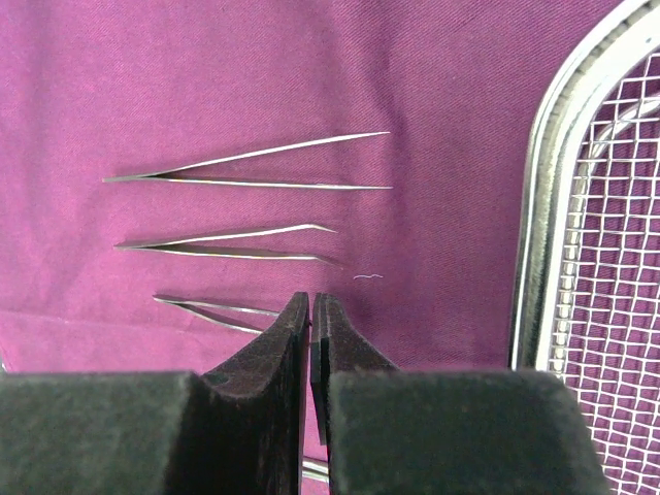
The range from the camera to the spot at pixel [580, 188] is 4.5in.
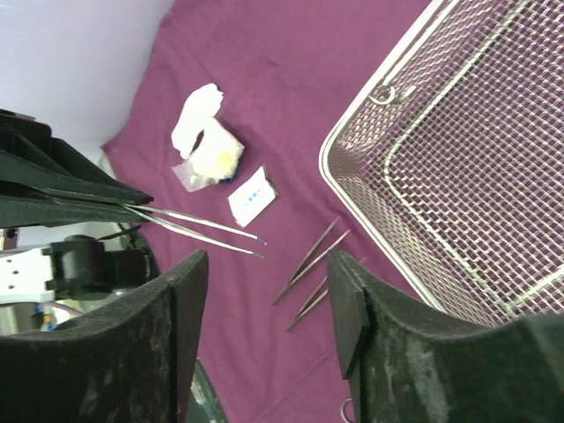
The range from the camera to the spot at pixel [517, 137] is 9.6in.
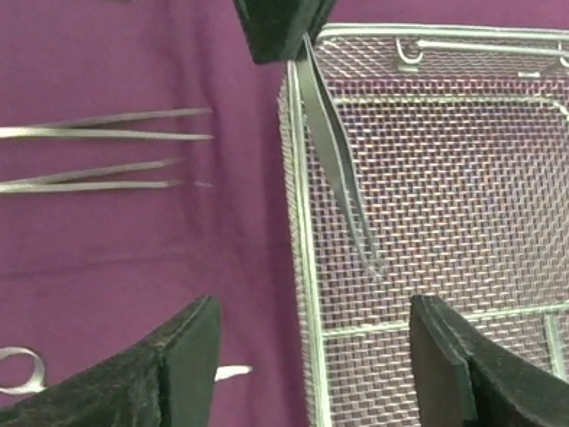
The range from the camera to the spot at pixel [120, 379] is 3.6in.
